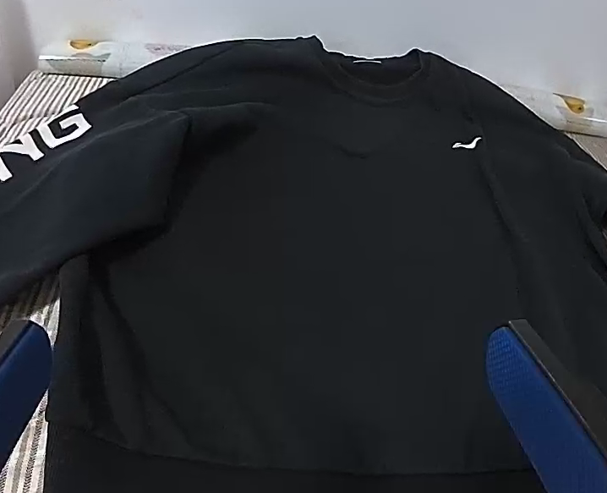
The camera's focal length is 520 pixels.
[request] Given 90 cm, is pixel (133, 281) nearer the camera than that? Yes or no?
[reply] Yes
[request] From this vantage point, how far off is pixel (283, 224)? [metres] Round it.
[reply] 0.46
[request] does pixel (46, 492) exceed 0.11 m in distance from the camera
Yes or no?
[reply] Yes
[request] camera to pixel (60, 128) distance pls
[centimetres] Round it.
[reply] 50
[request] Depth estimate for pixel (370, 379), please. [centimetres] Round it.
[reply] 35
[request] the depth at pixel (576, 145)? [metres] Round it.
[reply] 0.67
